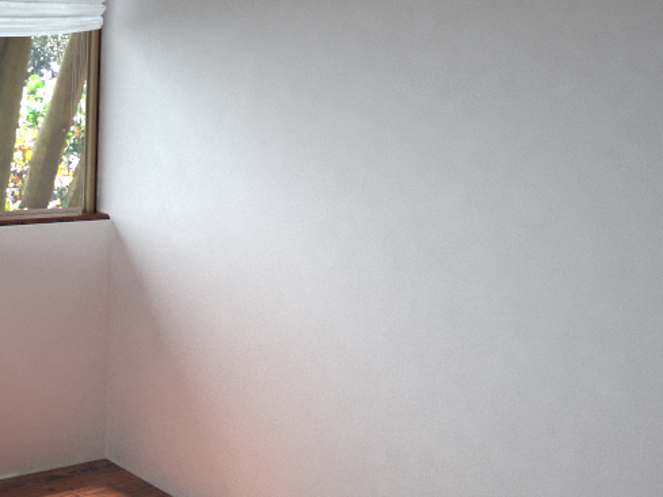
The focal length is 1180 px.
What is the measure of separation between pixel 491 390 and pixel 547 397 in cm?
17

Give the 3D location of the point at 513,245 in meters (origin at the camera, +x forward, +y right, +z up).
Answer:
(2.94, 0.44, 0.01)

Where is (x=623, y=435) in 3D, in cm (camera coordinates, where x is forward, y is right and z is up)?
(275, 65, -41)

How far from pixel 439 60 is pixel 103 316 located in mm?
1894

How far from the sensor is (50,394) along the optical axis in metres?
4.30

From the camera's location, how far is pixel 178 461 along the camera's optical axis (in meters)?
4.13

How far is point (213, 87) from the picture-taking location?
12.6ft

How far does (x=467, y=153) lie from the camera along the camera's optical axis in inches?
119

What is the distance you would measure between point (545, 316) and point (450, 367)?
1.14ft

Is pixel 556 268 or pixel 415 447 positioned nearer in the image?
pixel 556 268

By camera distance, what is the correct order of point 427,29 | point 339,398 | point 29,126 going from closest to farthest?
point 427,29, point 339,398, point 29,126

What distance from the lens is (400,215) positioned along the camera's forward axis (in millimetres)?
3222

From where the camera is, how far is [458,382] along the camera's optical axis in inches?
122

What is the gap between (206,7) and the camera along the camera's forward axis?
12.5 ft

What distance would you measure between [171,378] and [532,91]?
1834 mm

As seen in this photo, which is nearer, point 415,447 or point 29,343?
point 415,447

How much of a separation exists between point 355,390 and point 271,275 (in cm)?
48

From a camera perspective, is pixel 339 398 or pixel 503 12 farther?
pixel 339 398

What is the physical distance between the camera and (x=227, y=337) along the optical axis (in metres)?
3.86

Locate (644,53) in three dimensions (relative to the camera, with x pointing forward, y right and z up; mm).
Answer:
(2614, 684, 429)

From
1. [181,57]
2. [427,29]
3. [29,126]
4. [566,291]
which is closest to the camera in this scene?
[566,291]

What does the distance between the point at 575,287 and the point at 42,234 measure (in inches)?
82.7

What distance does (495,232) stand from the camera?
2.98 meters
